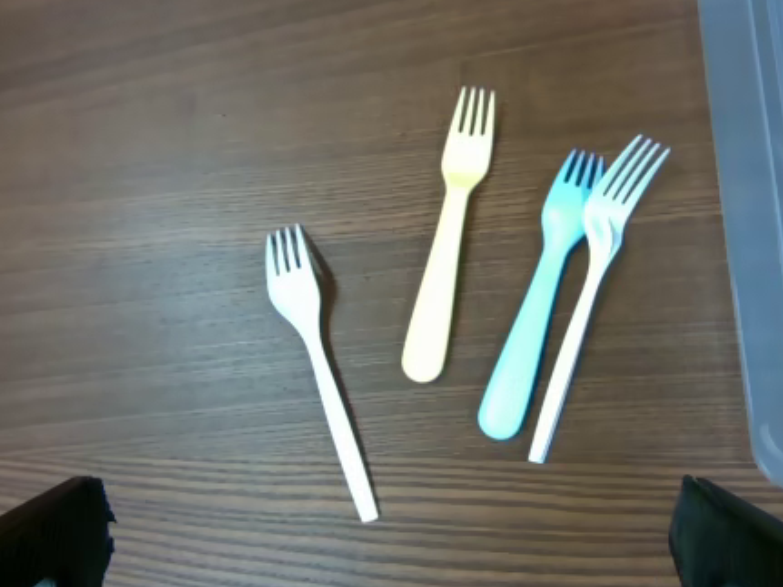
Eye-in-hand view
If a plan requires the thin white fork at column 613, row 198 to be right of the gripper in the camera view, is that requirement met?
yes
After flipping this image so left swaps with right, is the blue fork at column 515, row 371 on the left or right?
left
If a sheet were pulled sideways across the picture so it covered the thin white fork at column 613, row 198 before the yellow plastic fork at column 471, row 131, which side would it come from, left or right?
right
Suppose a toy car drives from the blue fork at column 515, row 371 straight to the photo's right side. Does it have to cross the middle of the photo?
no
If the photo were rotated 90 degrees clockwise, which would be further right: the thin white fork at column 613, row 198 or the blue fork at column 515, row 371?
the thin white fork
